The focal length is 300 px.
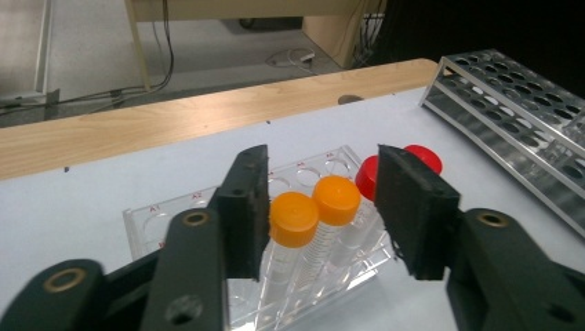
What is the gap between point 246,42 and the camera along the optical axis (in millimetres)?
2005

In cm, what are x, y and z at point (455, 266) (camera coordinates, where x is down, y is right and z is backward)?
(2.4, 4.0, -7.2)

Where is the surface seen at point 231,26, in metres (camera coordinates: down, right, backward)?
(-0.990, -0.435, -2.128)

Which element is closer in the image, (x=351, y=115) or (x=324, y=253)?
(x=324, y=253)

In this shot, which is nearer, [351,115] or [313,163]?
[313,163]

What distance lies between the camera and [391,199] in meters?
0.10

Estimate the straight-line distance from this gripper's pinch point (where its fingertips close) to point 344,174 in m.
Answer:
0.10

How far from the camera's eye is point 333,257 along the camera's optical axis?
17.3 centimetres

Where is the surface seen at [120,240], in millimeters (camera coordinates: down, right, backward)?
(57, -131, -228)

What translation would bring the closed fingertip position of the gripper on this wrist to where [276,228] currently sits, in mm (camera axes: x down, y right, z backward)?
(23, -16, -6)

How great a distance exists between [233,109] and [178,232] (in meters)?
0.34

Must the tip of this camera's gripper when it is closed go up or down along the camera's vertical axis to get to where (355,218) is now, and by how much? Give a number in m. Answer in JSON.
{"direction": "down", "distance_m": 0.025}

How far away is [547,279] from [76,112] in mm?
1623

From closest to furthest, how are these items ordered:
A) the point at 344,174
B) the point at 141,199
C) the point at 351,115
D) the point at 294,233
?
the point at 294,233 → the point at 344,174 → the point at 141,199 → the point at 351,115

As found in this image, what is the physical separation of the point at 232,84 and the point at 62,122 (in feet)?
4.45

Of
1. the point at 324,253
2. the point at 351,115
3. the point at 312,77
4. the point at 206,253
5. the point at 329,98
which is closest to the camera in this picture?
the point at 206,253

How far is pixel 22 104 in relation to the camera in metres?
1.29

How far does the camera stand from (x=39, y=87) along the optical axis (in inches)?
54.55

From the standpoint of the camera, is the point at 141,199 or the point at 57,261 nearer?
the point at 57,261

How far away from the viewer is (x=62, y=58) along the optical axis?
1582mm

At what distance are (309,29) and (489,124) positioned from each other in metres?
2.06

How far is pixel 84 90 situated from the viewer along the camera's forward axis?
4.667 ft

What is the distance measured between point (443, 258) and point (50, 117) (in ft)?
5.27

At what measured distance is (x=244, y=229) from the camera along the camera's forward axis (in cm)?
7.8

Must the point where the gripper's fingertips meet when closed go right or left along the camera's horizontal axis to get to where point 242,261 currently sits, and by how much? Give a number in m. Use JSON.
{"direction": "left", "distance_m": 0.023}

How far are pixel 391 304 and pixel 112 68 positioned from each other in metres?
1.81

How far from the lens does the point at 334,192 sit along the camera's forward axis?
5.08 inches
